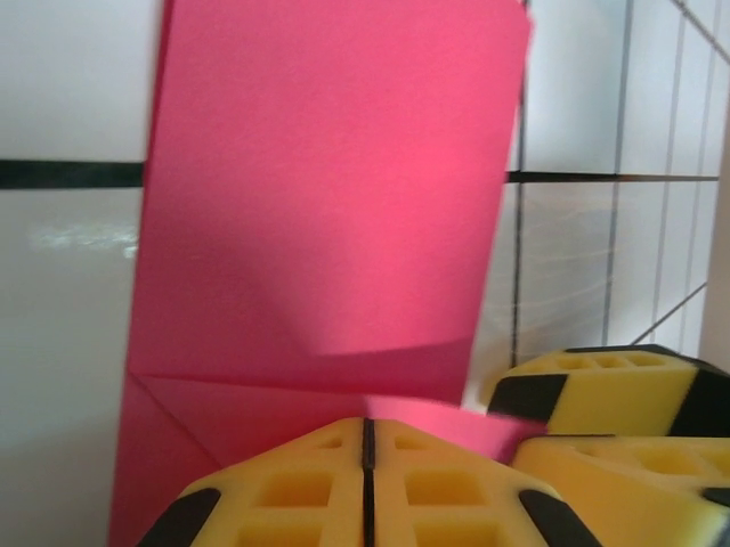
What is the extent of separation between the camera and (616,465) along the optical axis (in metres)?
0.096

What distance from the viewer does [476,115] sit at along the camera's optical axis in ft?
0.410

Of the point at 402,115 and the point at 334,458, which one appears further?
the point at 402,115

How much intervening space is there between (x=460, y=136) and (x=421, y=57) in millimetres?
24

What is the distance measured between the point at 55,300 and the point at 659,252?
0.336 metres

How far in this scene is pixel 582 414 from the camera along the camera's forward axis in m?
0.143

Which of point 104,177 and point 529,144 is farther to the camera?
point 529,144

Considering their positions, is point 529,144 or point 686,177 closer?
point 529,144

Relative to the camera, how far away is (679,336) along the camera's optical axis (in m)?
0.374

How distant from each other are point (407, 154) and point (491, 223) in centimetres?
4.2

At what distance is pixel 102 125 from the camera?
0.213 ft

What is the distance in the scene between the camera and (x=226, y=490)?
6.4 centimetres

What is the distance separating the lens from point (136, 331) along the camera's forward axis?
0.071 meters

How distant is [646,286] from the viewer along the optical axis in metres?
0.281

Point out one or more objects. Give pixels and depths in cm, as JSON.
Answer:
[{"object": "paper", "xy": [332, 171], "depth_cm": 9.4}]

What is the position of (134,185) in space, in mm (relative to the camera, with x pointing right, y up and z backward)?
(-35, 14, -69)

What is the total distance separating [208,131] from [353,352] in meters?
0.056

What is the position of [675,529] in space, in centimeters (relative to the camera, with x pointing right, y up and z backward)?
(5.9, -4.8, -8.4)
